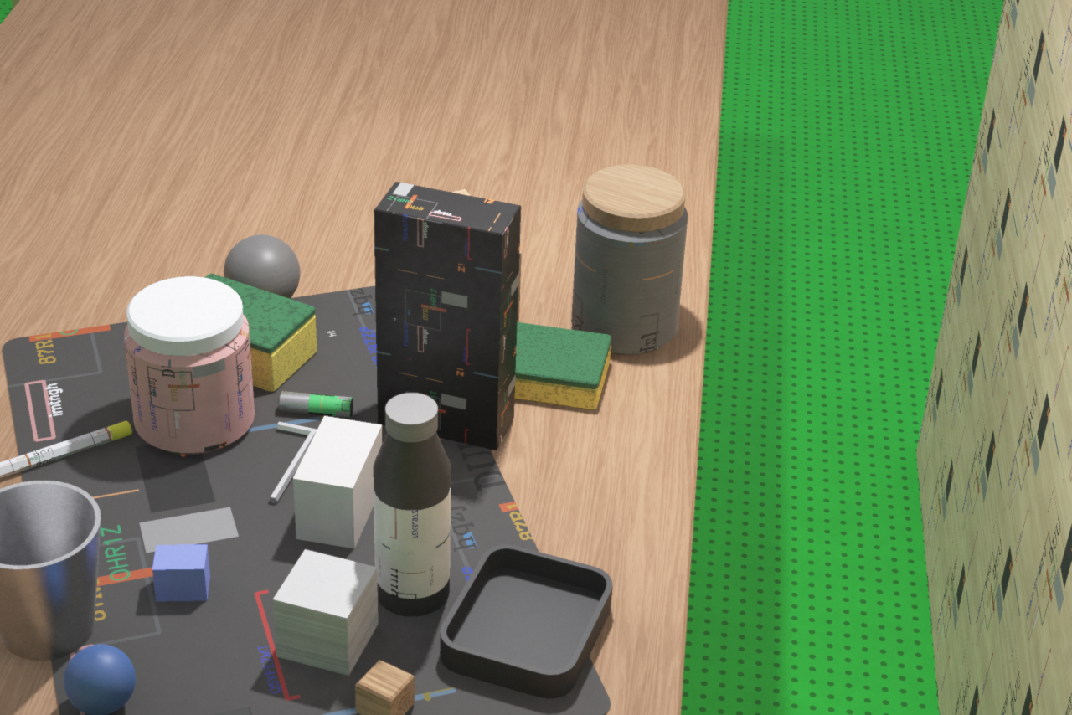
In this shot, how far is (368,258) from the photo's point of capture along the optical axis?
1.465m

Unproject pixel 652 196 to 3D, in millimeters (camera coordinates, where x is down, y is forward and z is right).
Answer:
(-114, 1319, 83)

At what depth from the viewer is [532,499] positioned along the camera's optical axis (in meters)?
1.232

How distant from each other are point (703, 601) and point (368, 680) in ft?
3.696

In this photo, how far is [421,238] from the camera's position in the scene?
1.191 m

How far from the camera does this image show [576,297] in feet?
4.477

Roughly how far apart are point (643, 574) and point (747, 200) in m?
1.769

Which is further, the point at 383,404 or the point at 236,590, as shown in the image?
the point at 383,404

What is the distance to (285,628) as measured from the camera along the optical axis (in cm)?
108.9

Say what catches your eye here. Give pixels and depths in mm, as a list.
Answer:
- sponge (560, 365): 1314 mm
- cube (326, 612): 1071 mm

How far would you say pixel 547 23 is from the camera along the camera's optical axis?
1.822 metres

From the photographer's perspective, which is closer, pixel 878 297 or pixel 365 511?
pixel 365 511

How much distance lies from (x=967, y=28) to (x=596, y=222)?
89.88 inches

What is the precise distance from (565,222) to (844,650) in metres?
0.784

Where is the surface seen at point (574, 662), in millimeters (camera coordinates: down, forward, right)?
(177, 1082, 23)

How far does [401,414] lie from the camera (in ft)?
3.503

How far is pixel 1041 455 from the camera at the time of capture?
1599 millimetres

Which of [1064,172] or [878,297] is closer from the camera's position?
[1064,172]
